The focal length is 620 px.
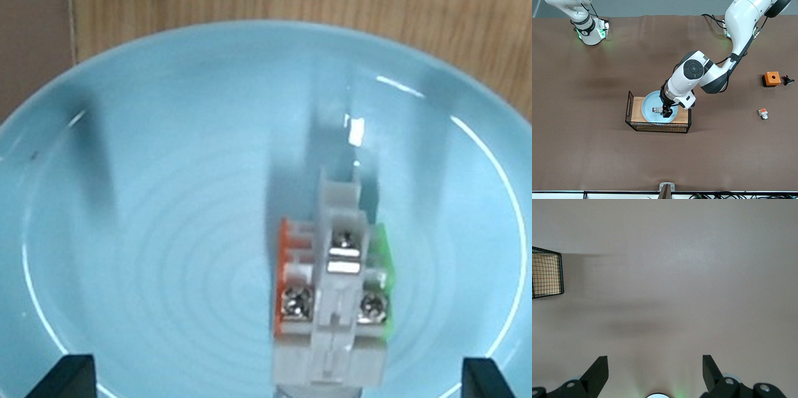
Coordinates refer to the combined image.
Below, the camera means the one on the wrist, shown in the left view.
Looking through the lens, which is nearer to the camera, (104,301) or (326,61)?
(326,61)

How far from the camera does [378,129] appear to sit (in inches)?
6.52

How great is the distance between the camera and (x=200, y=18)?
0.159m

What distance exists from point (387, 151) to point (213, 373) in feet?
0.344

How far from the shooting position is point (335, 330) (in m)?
0.158

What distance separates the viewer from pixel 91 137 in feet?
0.568

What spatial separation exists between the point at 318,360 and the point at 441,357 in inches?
2.61

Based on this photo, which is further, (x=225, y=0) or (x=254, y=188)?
(x=254, y=188)

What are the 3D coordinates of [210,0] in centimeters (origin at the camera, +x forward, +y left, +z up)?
(15.7, 1.4, 5.1)

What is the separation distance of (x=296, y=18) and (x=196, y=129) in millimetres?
41

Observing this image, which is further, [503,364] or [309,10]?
[503,364]

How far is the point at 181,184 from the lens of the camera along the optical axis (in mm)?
183

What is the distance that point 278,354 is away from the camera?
0.535ft

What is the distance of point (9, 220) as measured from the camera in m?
0.184

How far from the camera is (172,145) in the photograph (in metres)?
0.175

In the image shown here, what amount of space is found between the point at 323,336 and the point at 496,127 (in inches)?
2.71

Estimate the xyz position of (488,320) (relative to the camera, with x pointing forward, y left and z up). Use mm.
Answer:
(198, -72, -40)
